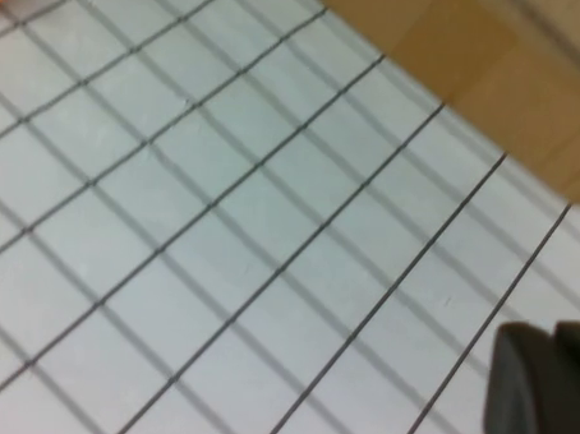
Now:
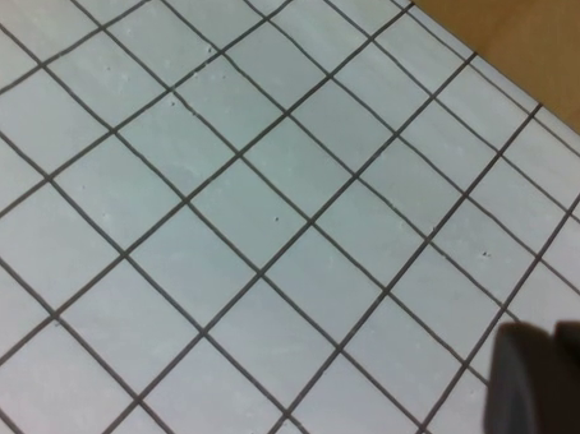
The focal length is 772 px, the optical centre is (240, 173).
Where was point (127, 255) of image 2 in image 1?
[101, 305]
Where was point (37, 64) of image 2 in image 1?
[19, 119]
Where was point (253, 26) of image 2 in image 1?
[228, 80]
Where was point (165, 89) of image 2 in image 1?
[142, 143]
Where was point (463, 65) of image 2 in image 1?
[431, 116]
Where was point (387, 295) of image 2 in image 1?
[353, 342]
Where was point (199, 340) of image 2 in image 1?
[170, 386]
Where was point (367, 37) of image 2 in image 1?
[337, 91]
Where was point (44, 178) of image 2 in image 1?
[22, 230]
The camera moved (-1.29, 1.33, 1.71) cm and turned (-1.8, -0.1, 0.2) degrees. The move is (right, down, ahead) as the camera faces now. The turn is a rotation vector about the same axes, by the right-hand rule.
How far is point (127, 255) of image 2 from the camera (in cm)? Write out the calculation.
In image 1: (101, 305)
Lens distortion: small
With the camera's turn undone = (101, 305) rotated by (1.8, 0.1, -0.2) degrees = (103, 281)
Parallax in y = 281 - 255 = 26 px
Pixels from centre = 281 - 173 = 108 px
Depth = (focal length * move down - pixels from centre * move ahead) / parallax = (772 * 1.33 - 108 * 1.71) / 26 = (1026.76 - 184.68) / 26 = 842.08 / 26 = 32.4 cm
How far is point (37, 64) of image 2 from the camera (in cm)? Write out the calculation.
In image 1: (19, 119)
Lens distortion: small
With the camera's turn undone = (19, 119) rotated by (1.8, 0.1, -0.2) degrees = (20, 95)
Parallax in y = 95 - 64 = 31 px
Pixels from centre = 95 - 173 = -78 px
Depth = (focal length * move down - pixels from centre * move ahead) / parallax = (772 * 1.33 - (-78) * 1.71) / 31 = (1026.76 - (-133.38)) / 31 = 1160.14 / 31 = 37.4 cm
